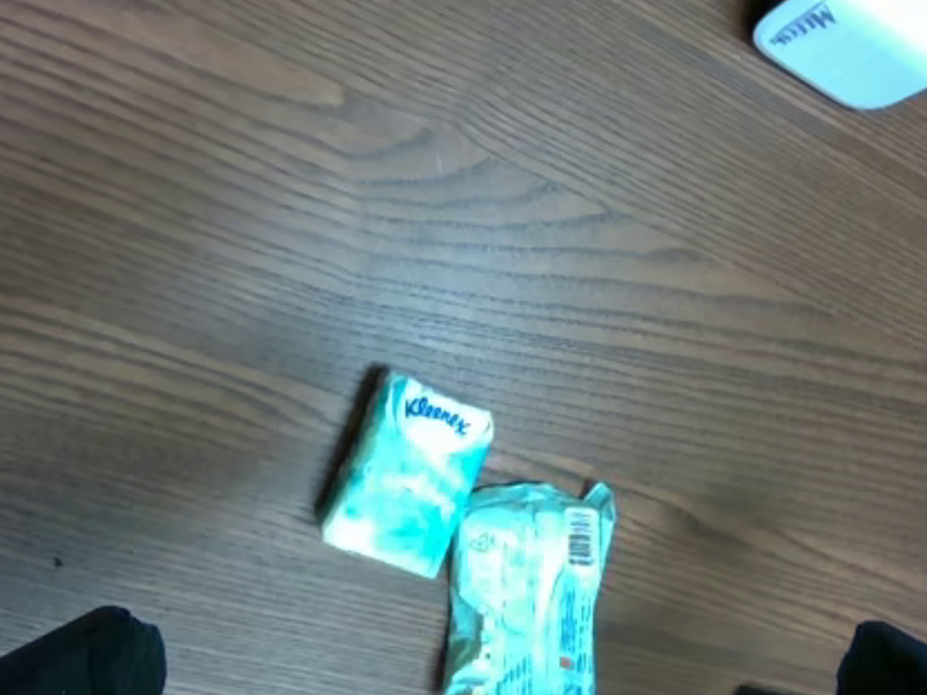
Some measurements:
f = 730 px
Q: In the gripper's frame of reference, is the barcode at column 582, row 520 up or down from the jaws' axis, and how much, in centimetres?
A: 12.5 down
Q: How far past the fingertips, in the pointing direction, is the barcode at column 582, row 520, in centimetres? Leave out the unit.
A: 20.2
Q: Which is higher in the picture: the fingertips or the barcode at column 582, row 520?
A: the barcode at column 582, row 520
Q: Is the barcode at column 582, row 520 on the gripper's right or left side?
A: right
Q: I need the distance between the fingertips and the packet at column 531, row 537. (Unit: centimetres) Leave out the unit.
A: 23.0
